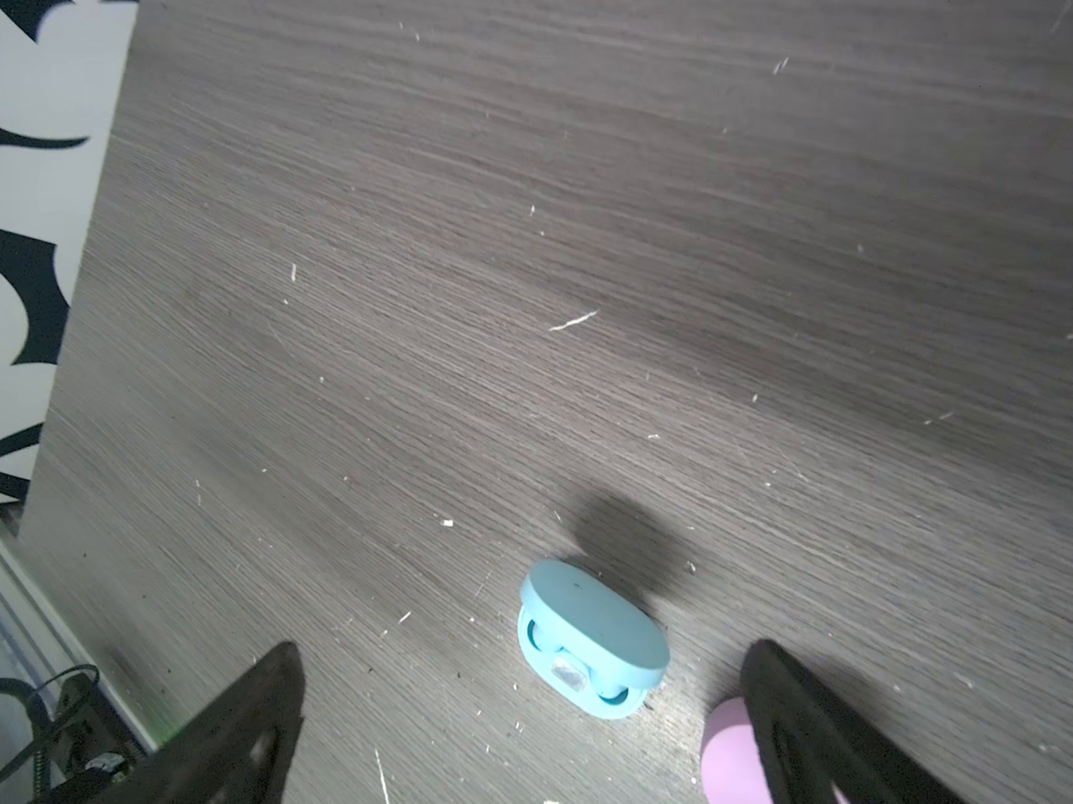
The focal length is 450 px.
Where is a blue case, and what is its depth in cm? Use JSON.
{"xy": [592, 644], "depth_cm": 15.5}
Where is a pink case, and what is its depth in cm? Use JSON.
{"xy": [729, 755], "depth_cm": 16.2}
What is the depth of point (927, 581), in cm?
16.1
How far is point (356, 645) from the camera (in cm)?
26.0
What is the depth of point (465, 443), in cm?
23.5
